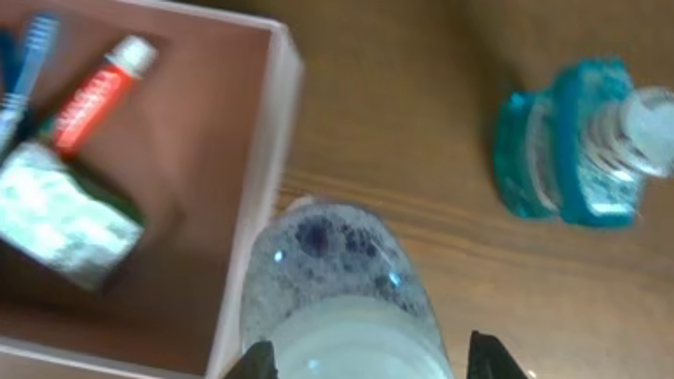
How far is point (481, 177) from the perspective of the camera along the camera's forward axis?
0.373m

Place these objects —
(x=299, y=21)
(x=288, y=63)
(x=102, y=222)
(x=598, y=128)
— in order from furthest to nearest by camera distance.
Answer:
(x=299, y=21) > (x=102, y=222) > (x=288, y=63) > (x=598, y=128)

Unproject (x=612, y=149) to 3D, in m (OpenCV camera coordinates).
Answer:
(0.101, -0.015, 0.205)

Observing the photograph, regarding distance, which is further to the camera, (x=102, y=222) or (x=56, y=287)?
(x=56, y=287)

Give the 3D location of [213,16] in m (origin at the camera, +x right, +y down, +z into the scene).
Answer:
(-0.063, -0.089, 0.290)

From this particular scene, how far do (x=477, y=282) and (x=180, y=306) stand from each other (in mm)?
197

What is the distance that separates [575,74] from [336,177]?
0.573ft

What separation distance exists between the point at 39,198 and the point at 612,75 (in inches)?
12.45

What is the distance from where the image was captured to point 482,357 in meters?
0.084

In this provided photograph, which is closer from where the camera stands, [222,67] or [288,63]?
[288,63]

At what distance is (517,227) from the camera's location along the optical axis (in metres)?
0.372

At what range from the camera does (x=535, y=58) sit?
0.371m

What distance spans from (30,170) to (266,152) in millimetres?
146

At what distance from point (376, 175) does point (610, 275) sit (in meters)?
0.167

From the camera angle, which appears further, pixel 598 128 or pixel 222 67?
pixel 222 67

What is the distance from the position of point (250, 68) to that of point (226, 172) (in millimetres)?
71

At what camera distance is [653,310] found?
368 millimetres

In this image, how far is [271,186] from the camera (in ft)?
1.137

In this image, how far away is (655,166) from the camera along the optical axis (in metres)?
0.197

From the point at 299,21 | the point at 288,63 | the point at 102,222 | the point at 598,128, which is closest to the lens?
the point at 598,128

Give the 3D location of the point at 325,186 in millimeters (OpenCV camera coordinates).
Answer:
(-7, -3, 377)

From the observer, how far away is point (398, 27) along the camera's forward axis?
14.75 inches

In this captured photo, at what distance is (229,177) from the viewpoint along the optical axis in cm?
37.8
